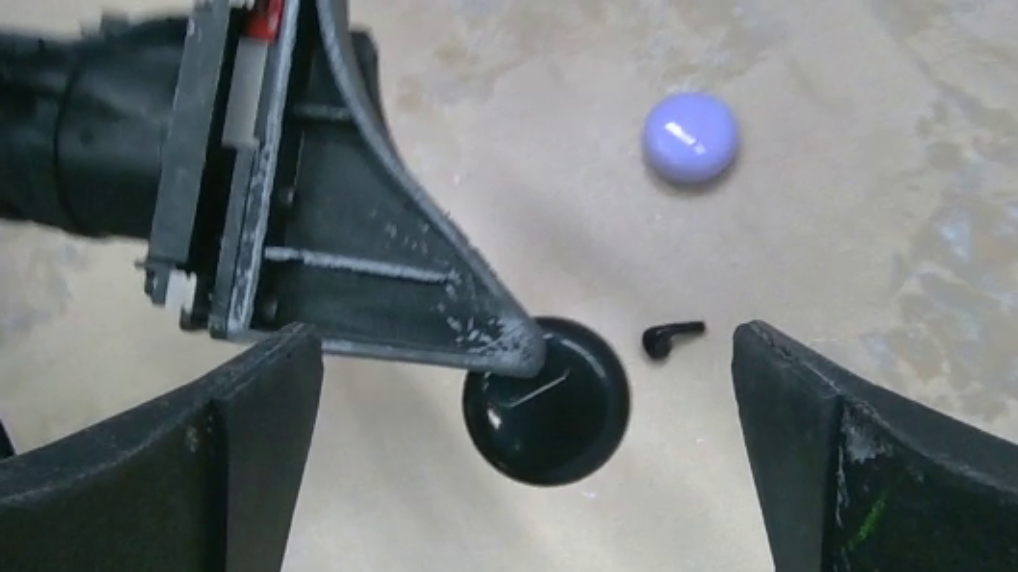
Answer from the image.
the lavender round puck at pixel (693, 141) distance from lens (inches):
15.3
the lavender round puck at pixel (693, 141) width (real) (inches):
1.9
